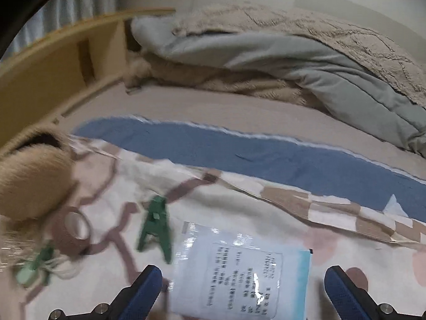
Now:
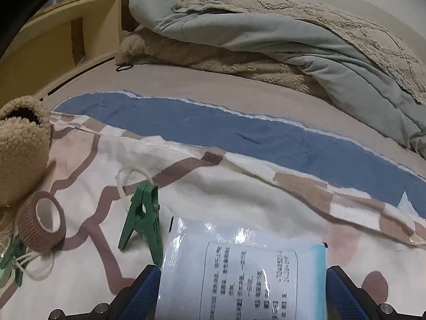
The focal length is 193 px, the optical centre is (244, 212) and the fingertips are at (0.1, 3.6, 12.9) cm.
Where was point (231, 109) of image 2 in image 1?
[231, 130]
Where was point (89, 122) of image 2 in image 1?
[106, 146]
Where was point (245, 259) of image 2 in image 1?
[240, 258]
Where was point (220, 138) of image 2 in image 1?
[221, 158]
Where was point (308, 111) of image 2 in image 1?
[304, 124]
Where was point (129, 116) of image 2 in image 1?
[141, 141]
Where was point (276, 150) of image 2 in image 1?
[267, 166]
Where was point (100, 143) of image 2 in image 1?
[118, 166]
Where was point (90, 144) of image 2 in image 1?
[109, 167]
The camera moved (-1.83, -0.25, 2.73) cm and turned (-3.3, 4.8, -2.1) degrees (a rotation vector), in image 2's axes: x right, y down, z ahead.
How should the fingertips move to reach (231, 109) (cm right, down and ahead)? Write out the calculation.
Match in image 1: (231, 130)
Lens distortion: too large to triangulate
Depth by eye ≈ 21.8 cm
Right of the camera ≈ -1.6 cm
Down from the camera ≈ -12.9 cm
From the fingertips = (right, down, depth) - fingertips = (-1.6, -12.9, 21.8) - (0.1, 3.6, 12.9) = (-1.7, -16.5, 8.9) cm
Would closing now pinch that exact spot? no
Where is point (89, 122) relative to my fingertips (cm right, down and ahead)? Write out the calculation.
Match in image 1: (106, 146)
Lens distortion: too large to triangulate
Depth by eye ≈ 15.1 cm
Right of the camera ≈ -17.9 cm
Down from the camera ≈ -10.4 cm
From the fingertips = (right, down, depth) - fingertips = (-17.9, -10.4, 15.1) - (0.1, 3.6, 12.9) = (-18.0, -14.0, 2.2) cm
Would closing now pinch that exact spot? no
